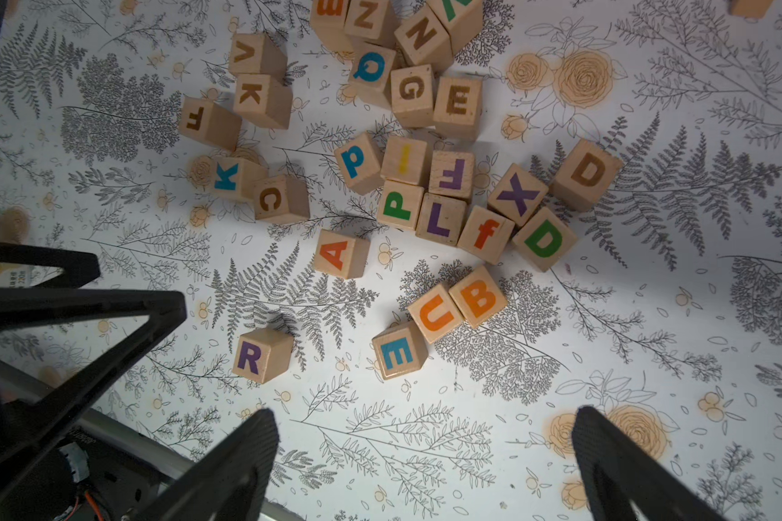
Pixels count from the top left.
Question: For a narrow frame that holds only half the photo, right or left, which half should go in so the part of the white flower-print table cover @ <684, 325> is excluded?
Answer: Left.

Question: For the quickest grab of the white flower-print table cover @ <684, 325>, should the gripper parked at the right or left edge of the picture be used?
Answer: Right.

